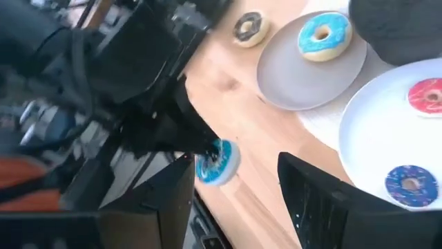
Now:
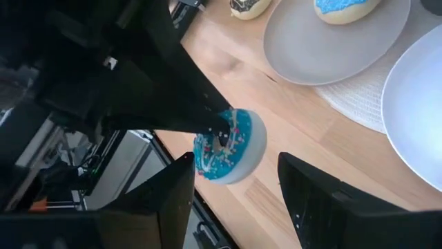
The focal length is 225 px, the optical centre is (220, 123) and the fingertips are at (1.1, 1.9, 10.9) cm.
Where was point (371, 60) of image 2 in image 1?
[336, 94]
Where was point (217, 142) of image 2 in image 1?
[210, 160]
